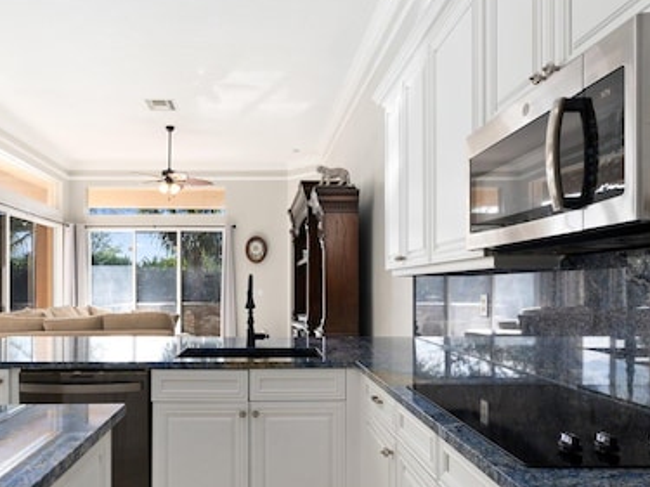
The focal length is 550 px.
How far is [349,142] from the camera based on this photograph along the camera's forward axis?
5.61 meters

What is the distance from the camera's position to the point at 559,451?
115 cm

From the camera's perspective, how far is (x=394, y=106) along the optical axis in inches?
114

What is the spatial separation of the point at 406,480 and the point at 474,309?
3.30ft

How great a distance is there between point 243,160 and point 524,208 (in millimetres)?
6742

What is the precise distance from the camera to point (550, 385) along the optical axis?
5.96 ft

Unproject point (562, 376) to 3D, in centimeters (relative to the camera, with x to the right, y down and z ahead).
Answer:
(75, 43, 184)

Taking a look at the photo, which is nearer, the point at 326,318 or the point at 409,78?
the point at 409,78

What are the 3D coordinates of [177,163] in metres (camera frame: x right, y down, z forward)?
(-2.20, -1.17, 8.11)

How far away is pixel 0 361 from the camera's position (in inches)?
91.2

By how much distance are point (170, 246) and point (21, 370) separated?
241 inches

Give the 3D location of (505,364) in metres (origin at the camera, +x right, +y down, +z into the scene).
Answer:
(0.69, 0.48, 2.21)

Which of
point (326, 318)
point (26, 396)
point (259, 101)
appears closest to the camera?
point (26, 396)

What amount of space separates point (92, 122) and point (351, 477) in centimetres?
510

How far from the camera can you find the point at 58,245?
7.79m

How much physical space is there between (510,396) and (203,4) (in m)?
3.09

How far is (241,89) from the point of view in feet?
16.9

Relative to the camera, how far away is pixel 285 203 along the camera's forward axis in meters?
8.30

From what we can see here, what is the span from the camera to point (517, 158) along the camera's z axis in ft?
5.06

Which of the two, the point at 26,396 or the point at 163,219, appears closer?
the point at 26,396

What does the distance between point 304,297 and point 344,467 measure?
3541 mm

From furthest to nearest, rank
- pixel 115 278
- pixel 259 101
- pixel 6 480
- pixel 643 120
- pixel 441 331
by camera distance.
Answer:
pixel 115 278, pixel 259 101, pixel 441 331, pixel 643 120, pixel 6 480

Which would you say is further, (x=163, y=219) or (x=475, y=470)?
(x=163, y=219)
